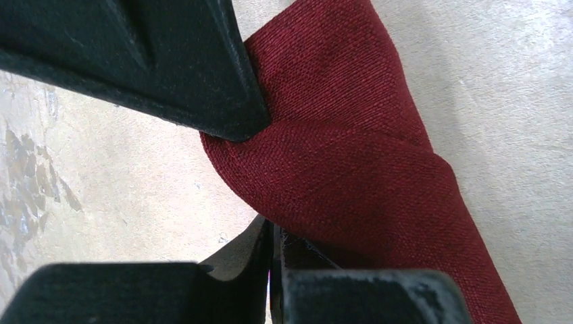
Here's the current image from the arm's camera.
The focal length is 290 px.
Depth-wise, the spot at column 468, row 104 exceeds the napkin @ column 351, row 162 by 27 millimeters.
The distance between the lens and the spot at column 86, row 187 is 222 millimeters.
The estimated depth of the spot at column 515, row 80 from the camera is 104 millimeters.
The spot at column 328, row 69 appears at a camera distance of 85 millimeters.
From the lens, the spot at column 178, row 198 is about 183 millimeters away.
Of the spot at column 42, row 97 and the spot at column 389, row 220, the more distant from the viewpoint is the spot at column 42, row 97.
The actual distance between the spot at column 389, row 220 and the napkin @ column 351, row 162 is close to 21 millimeters.
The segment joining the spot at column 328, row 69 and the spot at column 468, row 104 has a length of 64 millimeters.
